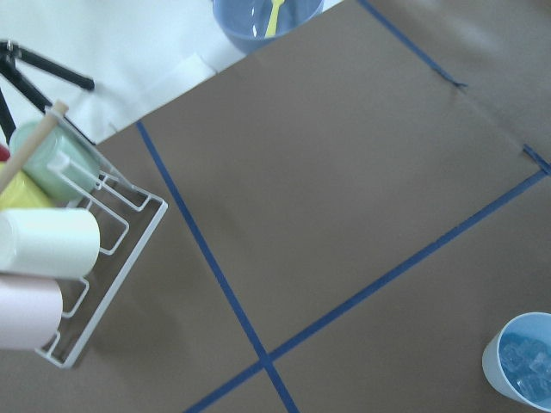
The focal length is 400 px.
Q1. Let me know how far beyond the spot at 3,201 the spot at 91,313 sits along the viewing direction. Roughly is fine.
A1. 10 cm.

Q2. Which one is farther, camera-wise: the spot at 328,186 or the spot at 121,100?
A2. The spot at 121,100.

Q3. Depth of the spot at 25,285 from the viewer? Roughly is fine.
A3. 39 cm.

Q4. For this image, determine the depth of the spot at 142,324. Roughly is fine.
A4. 48 cm.

